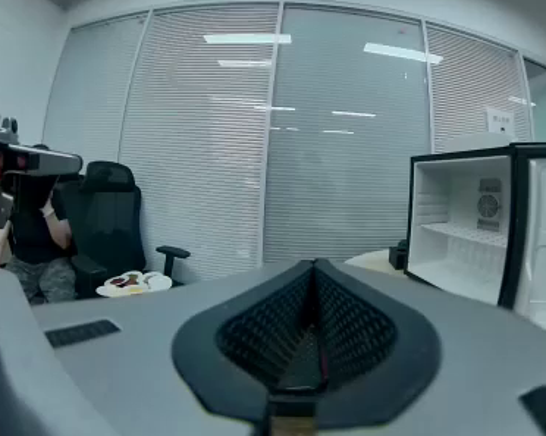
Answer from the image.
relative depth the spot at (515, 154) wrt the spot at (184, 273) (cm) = -127.8
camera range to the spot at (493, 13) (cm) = 77.9
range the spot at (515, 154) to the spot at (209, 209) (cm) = 148.8
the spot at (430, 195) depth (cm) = 72.1
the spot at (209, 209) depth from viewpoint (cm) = 145.4
